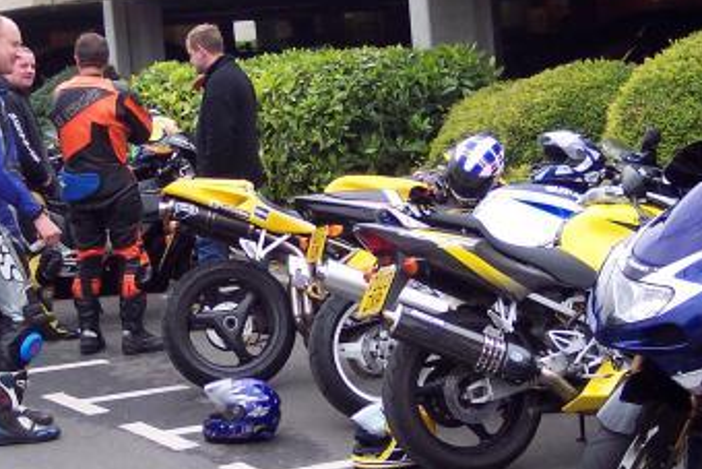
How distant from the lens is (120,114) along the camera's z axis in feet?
32.2

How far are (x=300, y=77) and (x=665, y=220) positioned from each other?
8510 mm

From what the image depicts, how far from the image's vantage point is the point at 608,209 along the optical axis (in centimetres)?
658

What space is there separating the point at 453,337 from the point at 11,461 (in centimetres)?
238

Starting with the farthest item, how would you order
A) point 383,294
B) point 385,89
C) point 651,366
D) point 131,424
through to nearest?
point 385,89 → point 131,424 → point 383,294 → point 651,366

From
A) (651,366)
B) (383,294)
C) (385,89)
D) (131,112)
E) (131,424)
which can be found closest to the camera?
(651,366)

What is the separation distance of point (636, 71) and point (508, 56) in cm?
1356

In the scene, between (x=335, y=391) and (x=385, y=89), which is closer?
(x=335, y=391)

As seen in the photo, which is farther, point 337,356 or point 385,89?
point 385,89

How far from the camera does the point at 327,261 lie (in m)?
8.24

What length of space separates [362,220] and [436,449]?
1.27 m

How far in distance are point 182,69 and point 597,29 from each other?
702cm

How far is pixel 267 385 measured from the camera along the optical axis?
789 cm

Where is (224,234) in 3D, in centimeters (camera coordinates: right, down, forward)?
(-67, 0, 858)

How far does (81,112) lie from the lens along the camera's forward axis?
9801 mm

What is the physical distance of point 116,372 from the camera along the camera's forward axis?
31.3ft

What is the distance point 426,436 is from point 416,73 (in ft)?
24.1

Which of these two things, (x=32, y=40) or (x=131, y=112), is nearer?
(x=131, y=112)

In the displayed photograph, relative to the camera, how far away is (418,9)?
15994mm

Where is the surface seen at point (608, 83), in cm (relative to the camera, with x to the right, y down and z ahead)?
(179, -105, 1122)

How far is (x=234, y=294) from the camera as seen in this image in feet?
28.5

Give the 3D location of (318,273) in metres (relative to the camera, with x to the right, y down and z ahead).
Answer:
(-0.16, 0.20, 8.22)

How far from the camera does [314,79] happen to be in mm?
13546
